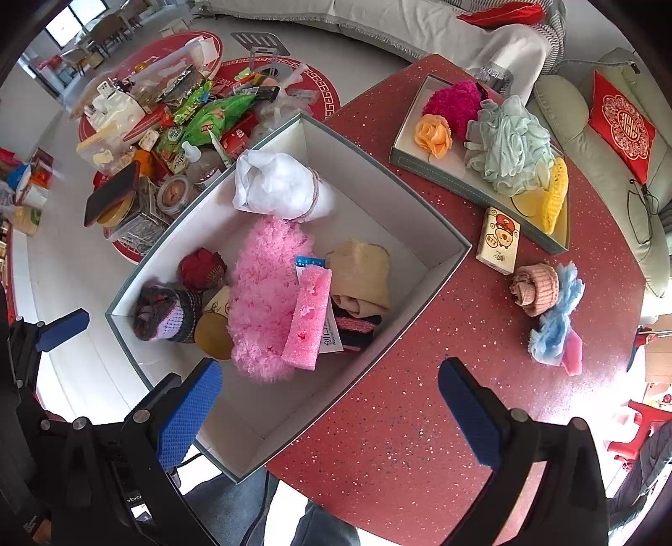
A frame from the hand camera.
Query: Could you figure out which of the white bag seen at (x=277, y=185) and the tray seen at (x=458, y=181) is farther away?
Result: the tray
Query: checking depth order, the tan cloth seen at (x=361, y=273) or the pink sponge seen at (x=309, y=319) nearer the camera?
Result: the pink sponge
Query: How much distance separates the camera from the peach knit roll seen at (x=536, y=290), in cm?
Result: roughly 23.4 cm
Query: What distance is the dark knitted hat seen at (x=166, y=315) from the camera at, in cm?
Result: roughly 20.1 cm
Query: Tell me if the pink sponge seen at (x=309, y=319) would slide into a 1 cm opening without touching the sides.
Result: no
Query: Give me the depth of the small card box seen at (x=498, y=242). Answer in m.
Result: roughly 0.267 m
